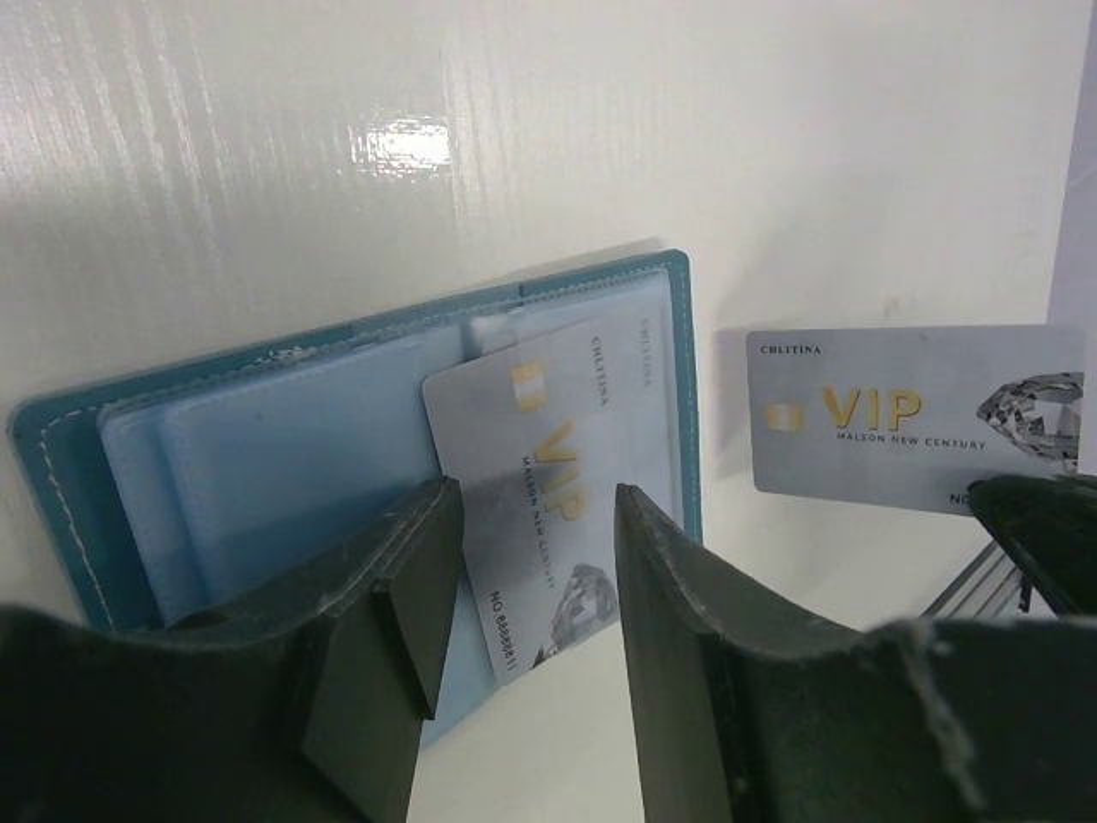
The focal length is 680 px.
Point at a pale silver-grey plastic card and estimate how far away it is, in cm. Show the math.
Position in the image: (909, 420)
Endpoints: (903, 328), (906, 508)
Span in the image = sqrt((906 - 903)^2 + (508 - 328)^2) = 180 px
Physical span ≈ 5.2 cm
Distance from the camera = focal length * physical span / span in the image = 680 * 5.2 / 180 = 19.6 cm
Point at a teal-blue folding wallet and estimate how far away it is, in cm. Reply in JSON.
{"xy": [103, 465], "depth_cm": 11.6}
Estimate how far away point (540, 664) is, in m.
0.187
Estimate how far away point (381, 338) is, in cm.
14.4
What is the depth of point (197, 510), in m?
0.123
